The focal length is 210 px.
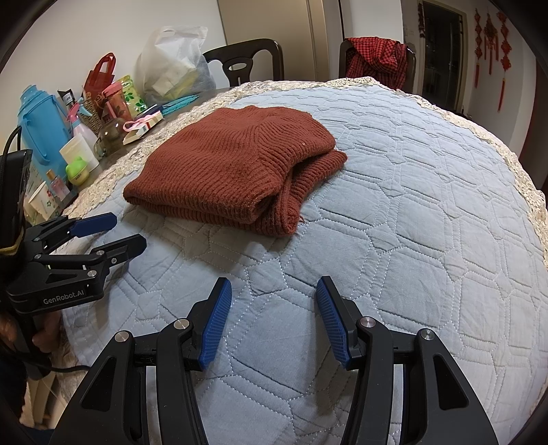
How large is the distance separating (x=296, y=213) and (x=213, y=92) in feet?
2.327

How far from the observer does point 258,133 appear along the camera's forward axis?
17.6cm

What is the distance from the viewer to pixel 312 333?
0.339ft

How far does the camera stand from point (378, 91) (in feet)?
1.207

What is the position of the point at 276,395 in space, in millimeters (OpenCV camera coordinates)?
(2, 84, 84)

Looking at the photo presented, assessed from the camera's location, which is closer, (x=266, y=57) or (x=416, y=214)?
(x=416, y=214)

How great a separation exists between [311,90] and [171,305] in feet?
1.573

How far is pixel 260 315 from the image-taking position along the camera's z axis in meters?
0.114

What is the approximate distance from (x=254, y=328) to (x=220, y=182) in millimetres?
94

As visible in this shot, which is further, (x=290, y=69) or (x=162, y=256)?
(x=290, y=69)

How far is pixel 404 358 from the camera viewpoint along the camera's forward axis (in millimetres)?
62

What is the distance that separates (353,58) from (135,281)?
1.151m

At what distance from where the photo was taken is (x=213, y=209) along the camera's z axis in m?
0.131

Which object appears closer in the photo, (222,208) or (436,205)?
(222,208)

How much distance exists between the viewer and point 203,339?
0.072m

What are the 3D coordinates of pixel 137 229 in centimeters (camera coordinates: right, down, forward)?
(-13.2, -0.2, 17.8)

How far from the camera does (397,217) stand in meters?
0.146
